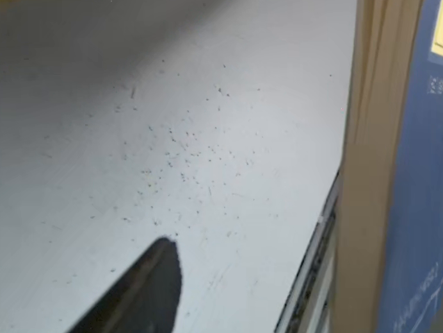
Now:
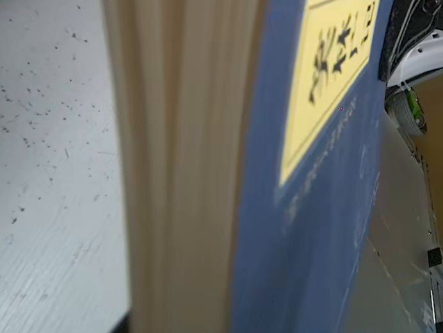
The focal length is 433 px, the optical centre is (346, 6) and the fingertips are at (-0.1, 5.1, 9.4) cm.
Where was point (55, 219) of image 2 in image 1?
[198, 248]
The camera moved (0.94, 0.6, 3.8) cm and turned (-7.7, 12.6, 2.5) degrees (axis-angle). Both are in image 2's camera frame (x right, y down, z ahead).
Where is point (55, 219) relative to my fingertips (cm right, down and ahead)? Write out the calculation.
Same point in image 1: (198, 248)
Lens distortion: small
Without the rotation = (198, 248) rotated by (7.7, -12.6, -2.5) degrees = (106, 205)
Shift in x = 106 - 55 = 51 px
Pixels from centre = 106 - 346 = -240 px
Depth = (focal length · move right - pixels from centre · move ahead) / shift = (433 · 0.94 - (-240) · 3.8) / 51 = (407.02 - (-912)) / 51 = 1319.02 / 51 = 25.9 cm
Right of the camera ≈ -17.5 cm
Down from the camera ≈ 11.9 cm
Offset = (right, down, depth) - fingertips = (-17.5, 11.9, 25.9) - (-0.1, 5.1, 9.4) = (-17.4, 6.8, 16.5) cm
Is that point where the fingertips would close? no
